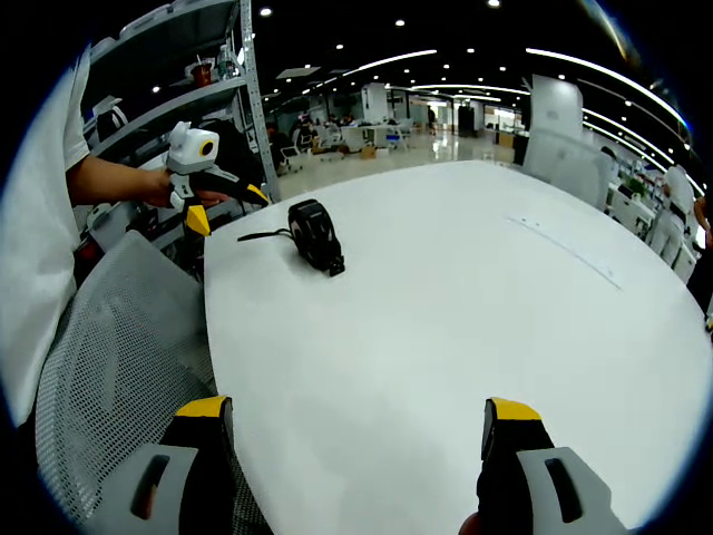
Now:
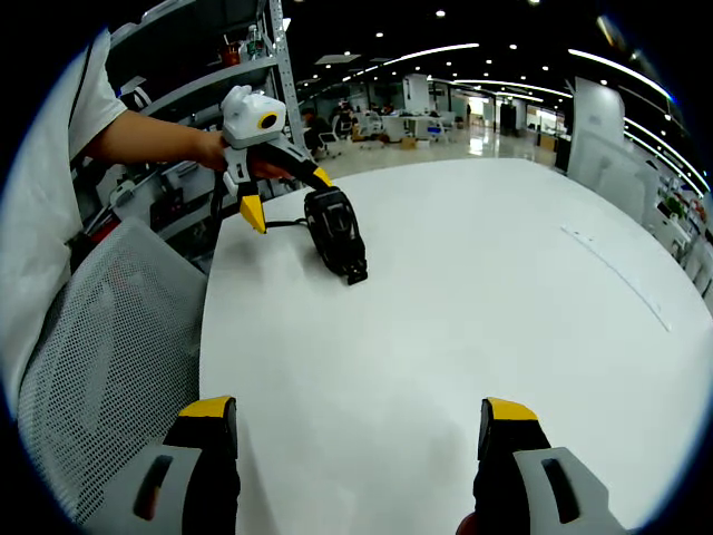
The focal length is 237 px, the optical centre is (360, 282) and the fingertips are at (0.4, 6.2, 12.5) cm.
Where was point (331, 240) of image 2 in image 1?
[314, 241]
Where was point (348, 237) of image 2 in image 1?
[326, 239]
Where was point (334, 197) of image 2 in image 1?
[314, 208]
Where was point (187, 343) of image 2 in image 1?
[191, 342]
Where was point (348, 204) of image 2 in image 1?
[325, 212]
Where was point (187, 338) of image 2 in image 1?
[190, 338]
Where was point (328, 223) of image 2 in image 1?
[311, 228]
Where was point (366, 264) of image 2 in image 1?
[343, 259]
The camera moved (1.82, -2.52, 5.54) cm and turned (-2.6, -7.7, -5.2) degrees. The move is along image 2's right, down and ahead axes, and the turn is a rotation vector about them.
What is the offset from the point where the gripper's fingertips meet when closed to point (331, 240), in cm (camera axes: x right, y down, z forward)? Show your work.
Match in image 1: (314, 241)
Lens distortion: small
Corrected for the turn = (314, 241) rotated by (2.6, 7.7, 5.2) degrees = (350, 228)
Shift in x = 350 - 331 = 19 px
Pixels from centre = 350 - 360 = -10 px
Depth = (focal length * move right - pixels from centre * move ahead) / shift = (237 * 1.82 - (-10) * 5.54) / 19 = (431.34 - (-55.4)) / 19 = 486.74 / 19 = 25.6 cm
Right of the camera = (x - centre x) * depth / focal length = (331 - 360) * 25.6 / 237 = -3.1 cm
Down from the camera = (y - centre y) * depth / focal length = (240 - 282) * 25.6 / 237 = -4.5 cm
From the fingertips = (right, down, depth) - fingertips = (-3.1, -4.5, 25.6) - (0.4, 6.2, 12.5) = (-3.5, -10.7, 13.1) cm
If I closed now, would that point be between the fingertips? no
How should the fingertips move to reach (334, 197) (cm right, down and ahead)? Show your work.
Match in image 1: (314, 208)
Lens distortion: small
Corrected for the turn = (314, 208) rotated by (2.6, 7.7, 5.2) degrees = (353, 195)
Shift in x = 353 - 334 = 19 px
Pixels from centre = 353 - 360 = -7 px
Depth = (focal length * move right - pixels from centre * move ahead) / shift = (237 * 1.82 - (-7) * 5.54) / 19 = (431.34 - (-38.78)) / 19 = 470.12 / 19 = 24.7 cm
Right of the camera ≈ -2.8 cm
Down from the camera ≈ -9.3 cm
From the fingertips = (right, down, depth) - fingertips = (-2.8, -9.3, 24.7) - (0.4, 6.2, 12.5) = (-3.2, -15.5, 12.2) cm
If I closed now, would that point be between the fingertips? no
